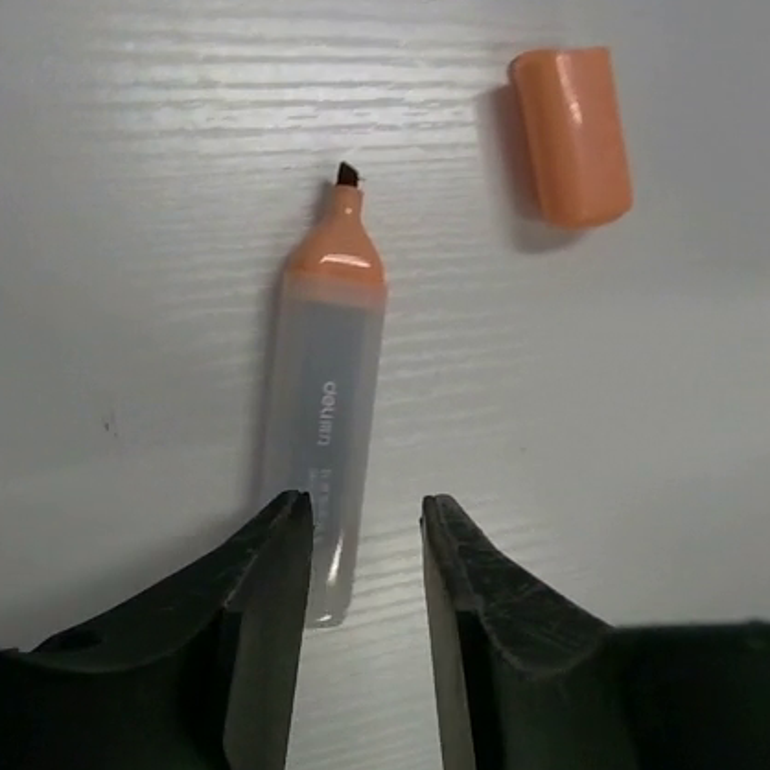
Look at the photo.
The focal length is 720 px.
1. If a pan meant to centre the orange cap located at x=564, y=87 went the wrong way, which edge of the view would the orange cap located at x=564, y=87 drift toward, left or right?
right
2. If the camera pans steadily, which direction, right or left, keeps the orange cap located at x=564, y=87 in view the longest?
right
